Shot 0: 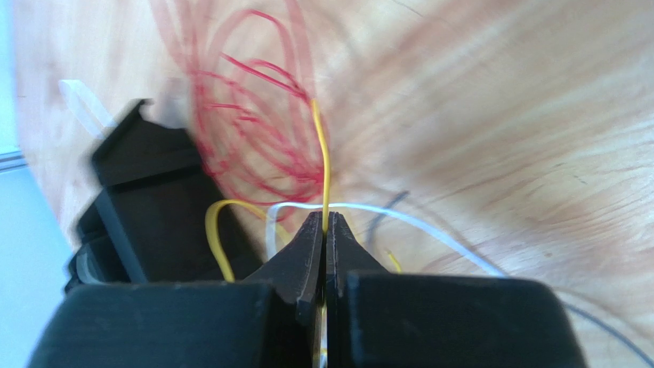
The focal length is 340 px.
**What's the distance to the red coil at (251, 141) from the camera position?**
approx. 23.0cm

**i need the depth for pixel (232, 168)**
approx. 25.4cm

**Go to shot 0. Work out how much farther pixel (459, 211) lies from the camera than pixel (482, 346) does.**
approx. 12.2cm

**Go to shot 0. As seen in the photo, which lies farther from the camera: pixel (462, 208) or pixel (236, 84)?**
pixel (236, 84)

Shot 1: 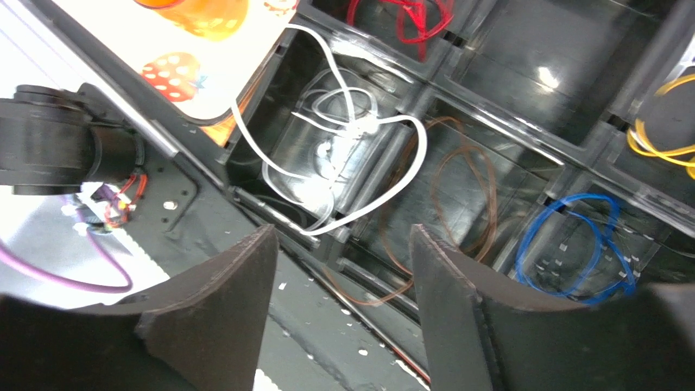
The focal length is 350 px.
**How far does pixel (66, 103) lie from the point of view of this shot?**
approx. 29.9cm

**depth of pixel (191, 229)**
approx. 39.2cm

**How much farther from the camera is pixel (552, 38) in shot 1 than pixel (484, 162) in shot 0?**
16.7cm

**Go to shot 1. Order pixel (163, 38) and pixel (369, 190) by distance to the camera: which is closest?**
pixel (369, 190)

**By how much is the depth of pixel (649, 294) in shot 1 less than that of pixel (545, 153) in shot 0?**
8.9cm

